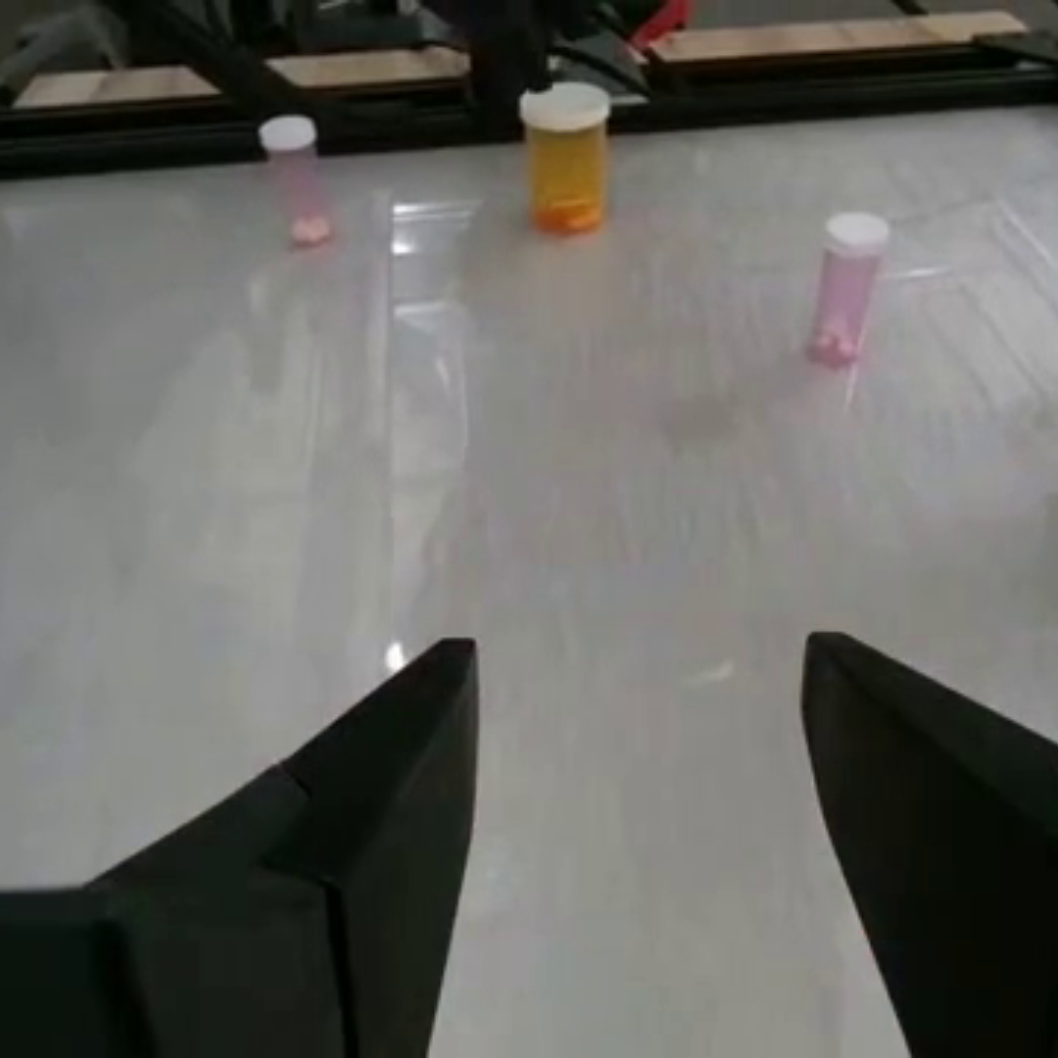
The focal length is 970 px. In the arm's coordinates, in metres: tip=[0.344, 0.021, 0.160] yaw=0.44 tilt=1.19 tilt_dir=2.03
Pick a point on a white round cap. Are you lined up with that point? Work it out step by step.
White round cap: pixel (853, 230)
Spot straight below the gripper: below the image
Gap right in the image: about 0.101 m
Gap up in the image: about 0.304 m
Image right, in the arm's axes = (cos(yaw), sin(yaw)) = (cos(0.44), sin(0.44)) = (0.905, 0.426)
Image up, in the arm's axes = (-sin(yaw), cos(yaw)) = (-0.426, 0.905)
Move = gap right * image right + gap up * image up = 0.101 * (0.905, 0.426) + 0.304 * (-0.426, 0.905) = (-0.038, 0.318) m
New position = tip + move = (0.344, 0.021) + (-0.038, 0.318) = (0.306, 0.339) m
Distance to move = sqrt((-0.038)^2 + 0.318^2) = 0.320 m
Lined up (within 0.02 m)? 0.320 >= 0.02, so no
